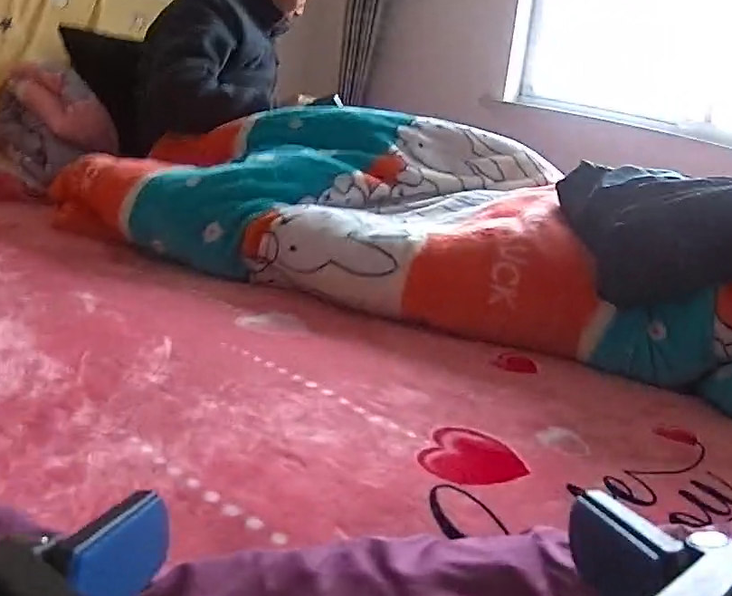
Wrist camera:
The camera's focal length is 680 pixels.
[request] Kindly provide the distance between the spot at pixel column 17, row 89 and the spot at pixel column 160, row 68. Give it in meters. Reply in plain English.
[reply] 0.42 meters or so.
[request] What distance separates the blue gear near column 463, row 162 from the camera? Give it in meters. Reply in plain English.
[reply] I don't see any blue gear in this image.
